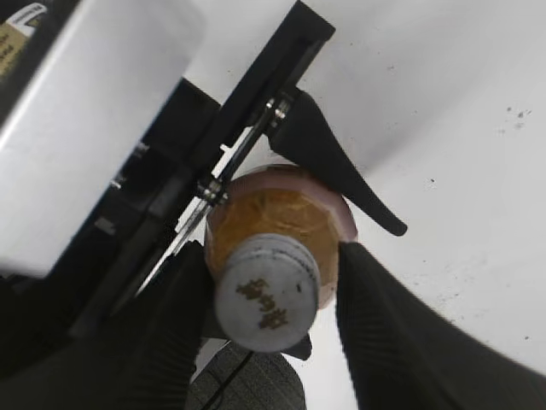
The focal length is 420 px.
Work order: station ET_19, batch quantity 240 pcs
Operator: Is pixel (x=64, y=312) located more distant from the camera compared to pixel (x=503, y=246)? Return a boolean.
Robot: false
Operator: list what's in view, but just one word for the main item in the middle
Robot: Cap
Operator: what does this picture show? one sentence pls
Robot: A close-up of black gripper hardware around a round, light-topped object with an amber body, over a white surface.
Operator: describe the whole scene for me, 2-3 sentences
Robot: A round, pale-topped object with brown marks and an amber-orange body sits between dark gripper parts. The surface behind it is white with a few dark specks. A grey panel and black metal hardware fill the left side, and a dark textured patch shows at the bottom.
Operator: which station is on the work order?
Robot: ET_19
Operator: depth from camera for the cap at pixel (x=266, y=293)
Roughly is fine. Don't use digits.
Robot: one hundred fourteen millimetres
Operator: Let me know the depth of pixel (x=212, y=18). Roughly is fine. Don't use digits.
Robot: three hundred eleven millimetres
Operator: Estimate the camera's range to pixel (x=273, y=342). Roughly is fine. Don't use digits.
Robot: one hundred eighteen millimetres
